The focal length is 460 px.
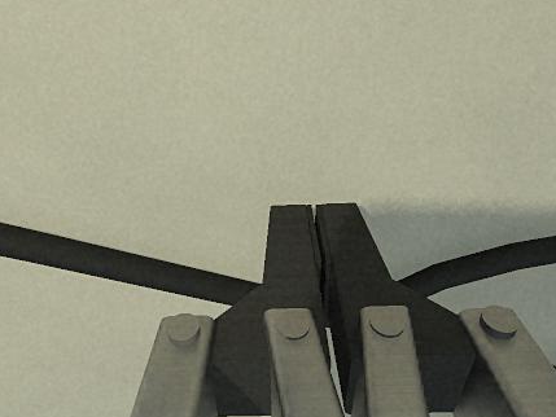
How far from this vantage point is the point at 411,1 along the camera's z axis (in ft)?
0.232

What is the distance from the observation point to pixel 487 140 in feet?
0.295

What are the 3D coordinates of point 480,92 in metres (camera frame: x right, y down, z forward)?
(0.035, -0.020, 0.083)

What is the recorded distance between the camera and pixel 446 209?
0.328ft

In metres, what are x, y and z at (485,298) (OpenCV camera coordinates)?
(0.052, 0.022, 0.122)

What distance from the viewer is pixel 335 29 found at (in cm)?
7.2

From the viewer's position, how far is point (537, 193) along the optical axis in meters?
0.101

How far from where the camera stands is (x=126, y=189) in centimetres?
8.5

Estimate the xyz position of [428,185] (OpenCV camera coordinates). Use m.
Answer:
(0.030, -0.005, 0.095)

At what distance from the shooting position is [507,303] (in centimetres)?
12.4

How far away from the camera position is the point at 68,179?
82 millimetres

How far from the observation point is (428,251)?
0.108 m

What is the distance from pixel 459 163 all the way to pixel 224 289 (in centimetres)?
5.4
